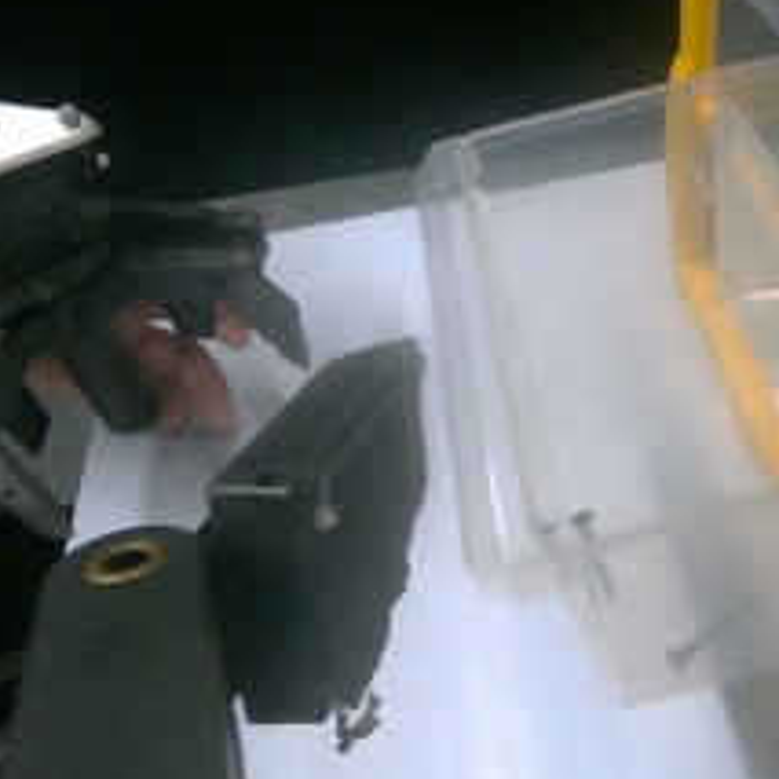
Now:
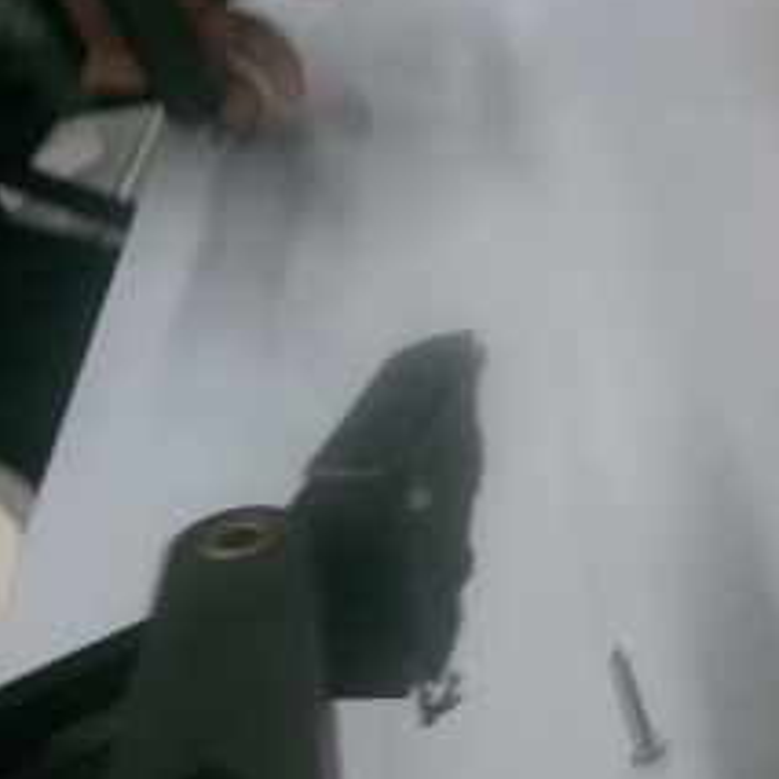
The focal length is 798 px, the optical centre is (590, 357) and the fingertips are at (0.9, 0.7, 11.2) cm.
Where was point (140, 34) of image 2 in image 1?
[93, 382]
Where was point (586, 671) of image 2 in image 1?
out of view
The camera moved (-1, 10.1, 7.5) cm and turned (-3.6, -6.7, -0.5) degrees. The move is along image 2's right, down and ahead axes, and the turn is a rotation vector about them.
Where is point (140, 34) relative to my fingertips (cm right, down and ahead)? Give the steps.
Same point in image 1: (93, 382)
Lens distortion: small
Corrected for the turn = (93, 382) rotated by (3.6, 6.7, 0.5) degrees = (214, 328)
Parallax in y = 328 − 34 = 294 px
Pixels from centre = 328 − 357 = -29 px
Depth = (focal length × move down − pixels from centre × move ahead) / parallax = (798 × 10.1 − (-29) × 7.5) / 294 = (8059.8 − (-217.5)) / 294 = 8277.3 / 294 = 28.2 cm
Right of the camera ≈ -16.1 cm
Down from the camera ≈ -11.5 cm
Offset = (right, down, depth) − fingertips = (-16.1, -11.5, 28.2) − (0.9, 0.7, 11.2) = (-17.0, -12.2, 17.0) cm
Would closing now pinch that exact spot? no
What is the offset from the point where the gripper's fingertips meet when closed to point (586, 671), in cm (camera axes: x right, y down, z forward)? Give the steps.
Same point in image 1: out of view, so can't triangulate
Depth ≈ 17.8 cm
Right of the camera = (x − centre x) × depth / focal length = (586 − 590) × 17.8 / 798 = -0.1 cm
Down from the camera = (y − centre y) × depth / focal length = (671 − 357) × 17.8 / 798 = 7.0 cm
Offset = (right, down, depth) − fingertips = (-0.1, 7.0, 17.8) − (0.9, 0.7, 11.2) = (-1.0, 6.3, 6.6) cm
Would closing now pinch that exact spot? no
